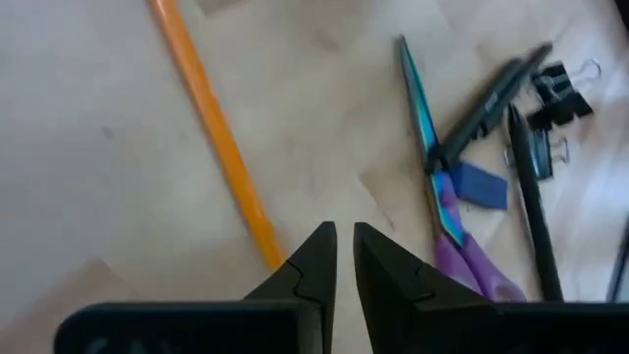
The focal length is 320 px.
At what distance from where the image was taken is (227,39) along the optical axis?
0.124 m

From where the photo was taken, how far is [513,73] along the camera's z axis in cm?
20.9

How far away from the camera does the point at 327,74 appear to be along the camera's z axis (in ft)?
0.478

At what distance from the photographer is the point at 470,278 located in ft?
0.524

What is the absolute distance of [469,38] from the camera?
0.206 meters

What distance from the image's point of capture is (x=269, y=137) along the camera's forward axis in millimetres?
127

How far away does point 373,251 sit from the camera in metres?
0.082

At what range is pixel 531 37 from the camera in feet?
0.814

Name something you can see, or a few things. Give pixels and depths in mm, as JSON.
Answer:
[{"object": "loose orange pencil", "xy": [218, 133], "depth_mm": 117}]

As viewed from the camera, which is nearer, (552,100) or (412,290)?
(412,290)

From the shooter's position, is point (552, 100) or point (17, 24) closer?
point (17, 24)

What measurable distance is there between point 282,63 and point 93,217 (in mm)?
90

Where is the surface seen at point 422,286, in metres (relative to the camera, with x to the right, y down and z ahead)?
(0.021, 0.022, 0.064)

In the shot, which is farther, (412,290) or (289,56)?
(289,56)

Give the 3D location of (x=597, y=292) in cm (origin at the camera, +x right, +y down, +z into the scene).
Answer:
(22.2, 9.0, 25.0)

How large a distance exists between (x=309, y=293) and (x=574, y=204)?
280 mm

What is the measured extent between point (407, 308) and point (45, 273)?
98mm

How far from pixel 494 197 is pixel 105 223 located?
0.625ft
